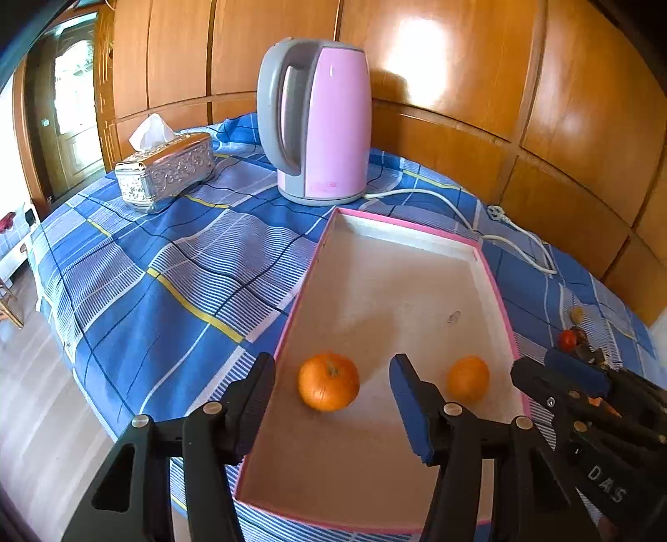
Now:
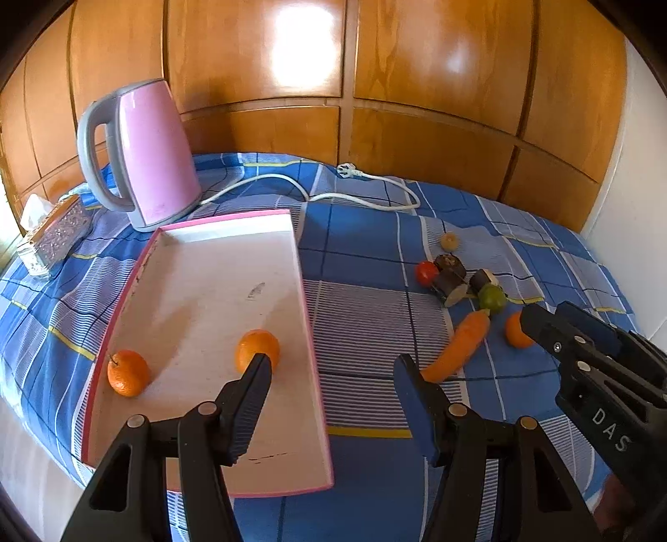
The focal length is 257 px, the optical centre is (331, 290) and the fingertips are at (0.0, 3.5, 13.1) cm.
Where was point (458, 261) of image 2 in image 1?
[586, 336]
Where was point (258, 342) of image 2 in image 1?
[476, 371]
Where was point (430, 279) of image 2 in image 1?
[571, 347]
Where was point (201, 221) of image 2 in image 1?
[386, 219]
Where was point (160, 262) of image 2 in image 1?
[334, 247]
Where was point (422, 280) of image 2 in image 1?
[565, 346]
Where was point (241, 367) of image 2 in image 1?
[461, 393]
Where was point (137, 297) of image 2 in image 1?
[316, 282]
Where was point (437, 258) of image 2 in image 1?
[573, 329]
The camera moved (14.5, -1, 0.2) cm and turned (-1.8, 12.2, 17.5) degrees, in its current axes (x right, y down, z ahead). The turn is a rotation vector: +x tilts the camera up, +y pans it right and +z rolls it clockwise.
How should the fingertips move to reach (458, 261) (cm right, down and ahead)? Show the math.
Match in image 1: (586, 336)
Lens distortion: too large to triangulate
Estimated depth ≈ 28.2 cm
Right of the camera ≈ 15.4 cm
Down from the camera ≈ -3.5 cm
Offset = (right, down, depth) − fingertips = (15.4, -3.5, 28.2) − (0.0, 3.5, 13.1) = (15.4, -7.0, 15.1) cm
Between the fingers? no
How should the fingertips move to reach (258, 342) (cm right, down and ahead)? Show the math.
Match in image 1: (476, 371)
Lens distortion: too large to triangulate
Estimated depth ≈ 17.6 cm
Right of the camera ≈ -5.2 cm
Down from the camera ≈ 3.7 cm
Offset = (right, down, depth) − fingertips = (-5.2, 3.7, 17.6) − (0.0, 3.5, 13.1) = (-5.2, 0.2, 4.5) cm
Between the fingers? no
